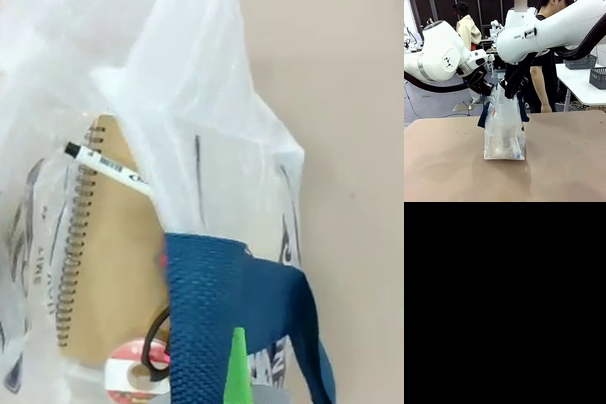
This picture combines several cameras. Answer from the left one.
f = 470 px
Depth-wise, which is further back, the point at 217,333 or the point at 340,136?
[a] the point at 217,333
[b] the point at 340,136
b
camera distance: the point at 312,165 less than the point at 183,296?
[a] No
[b] Yes
a
Is it the case that the point at 351,324 lies farther from the camera than the point at 223,332?
[a] Yes
[b] No
a
How far from the camera would you say the point at 307,155 is?
[a] 0.370 meters
[b] 0.712 meters
[c] 0.192 meters
a
The point at 351,324 is how far from the point at 217,333?
[a] 0.299 meters
[b] 0.597 meters
a
How far do you reckon the point at 340,136 is from the point at 307,155?
[a] 0.059 meters
[b] 0.031 meters
[c] 0.016 meters
b
